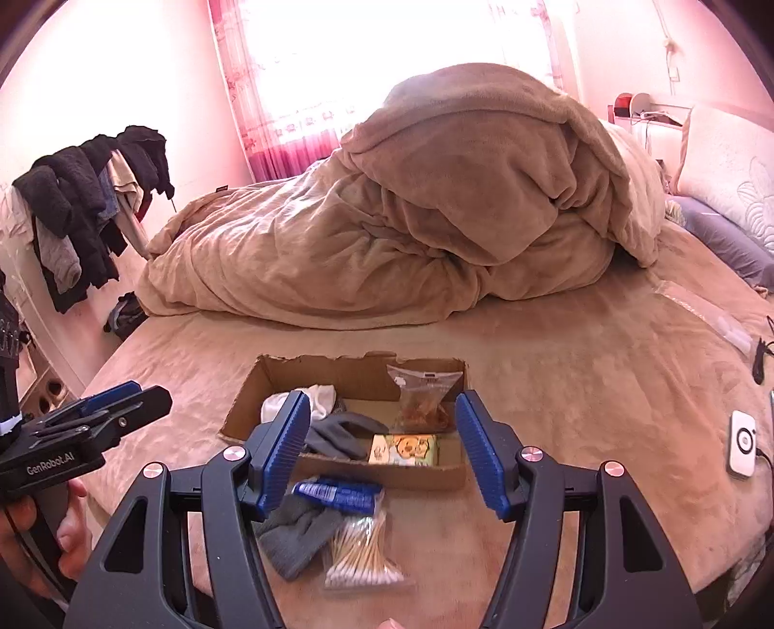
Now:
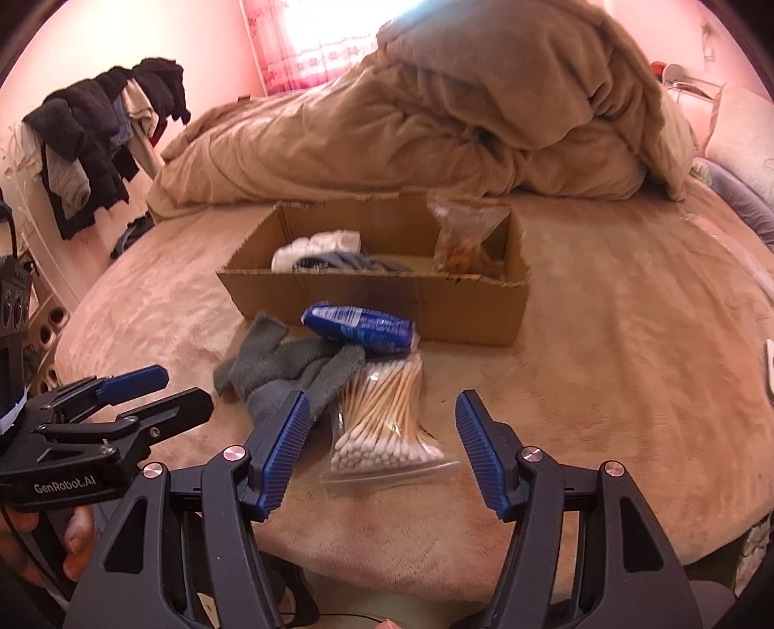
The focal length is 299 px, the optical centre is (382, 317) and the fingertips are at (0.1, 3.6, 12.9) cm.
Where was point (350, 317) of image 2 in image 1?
[327, 494]
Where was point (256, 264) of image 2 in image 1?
[247, 417]
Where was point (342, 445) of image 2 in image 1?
[331, 574]
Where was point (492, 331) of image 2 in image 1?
[443, 484]
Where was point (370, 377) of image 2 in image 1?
[347, 530]
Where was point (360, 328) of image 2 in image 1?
[335, 502]
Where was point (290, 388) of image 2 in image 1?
[289, 532]
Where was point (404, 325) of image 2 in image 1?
[367, 500]
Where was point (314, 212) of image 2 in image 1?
[292, 364]
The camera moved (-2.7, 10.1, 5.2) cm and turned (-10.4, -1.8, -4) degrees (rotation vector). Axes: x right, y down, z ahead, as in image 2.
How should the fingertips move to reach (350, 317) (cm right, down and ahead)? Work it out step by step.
Match in image 1: (327, 494)
Lens distortion: too large to triangulate
Depth by eye ≈ 18.4 cm
Right of the camera = (x - centre x) * depth / focal length = (350 - 382) * 18.4 / 299 = -2.0 cm
Down from the camera = (y - centre y) * depth / focal length = (317 - 317) * 18.4 / 299 = 0.0 cm
Offset = (right, down, depth) - fingertips = (-2.0, 0.0, 18.4) - (0.1, 3.6, 12.9) = (-2.1, -3.6, 5.5) cm
Would closing now pinch that exact spot? no
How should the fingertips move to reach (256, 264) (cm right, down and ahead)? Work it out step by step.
Match in image 1: (247, 417)
Lens distortion: too large to triangulate
Depth by eye ≈ 28.3 cm
Right of the camera ≈ -12.9 cm
Down from the camera ≈ -5.4 cm
Offset = (right, down, depth) - fingertips = (-12.9, -5.4, 28.3) - (0.1, 3.6, 12.9) = (-13.0, -9.0, 15.4) cm
Would closing now pinch that exact spot? no
